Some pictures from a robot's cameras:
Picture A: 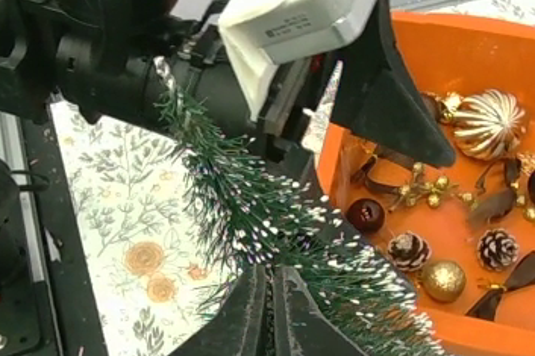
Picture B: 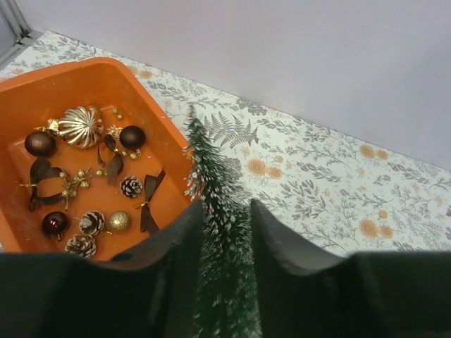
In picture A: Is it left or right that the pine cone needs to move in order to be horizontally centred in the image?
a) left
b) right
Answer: a) left
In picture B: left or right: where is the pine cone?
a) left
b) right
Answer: a) left
